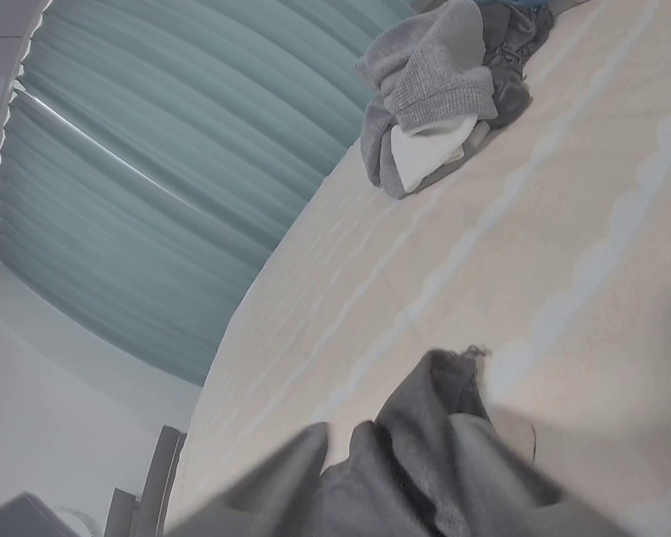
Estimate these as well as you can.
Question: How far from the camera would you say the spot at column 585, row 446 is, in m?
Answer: approx. 0.048 m

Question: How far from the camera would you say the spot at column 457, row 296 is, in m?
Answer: approx. 0.134 m

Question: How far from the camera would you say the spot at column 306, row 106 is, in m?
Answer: approx. 1.285 m

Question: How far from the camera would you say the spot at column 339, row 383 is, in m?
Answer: approx. 0.191 m

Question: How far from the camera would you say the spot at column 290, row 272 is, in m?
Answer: approx. 0.592 m

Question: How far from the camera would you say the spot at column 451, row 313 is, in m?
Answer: approx. 0.132 m

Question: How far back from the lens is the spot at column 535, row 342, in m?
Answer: approx. 0.083 m

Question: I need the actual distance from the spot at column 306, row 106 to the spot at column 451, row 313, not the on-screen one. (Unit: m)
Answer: approx. 1.461 m

